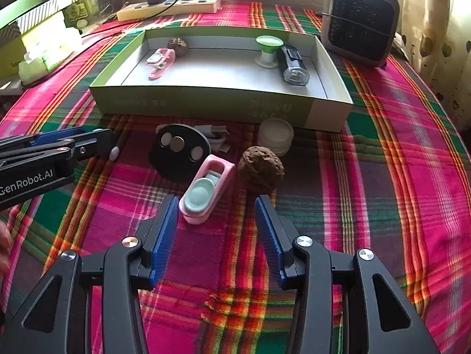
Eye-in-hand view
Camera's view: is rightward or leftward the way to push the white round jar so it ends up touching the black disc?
leftward
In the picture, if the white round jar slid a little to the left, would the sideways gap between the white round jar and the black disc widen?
no
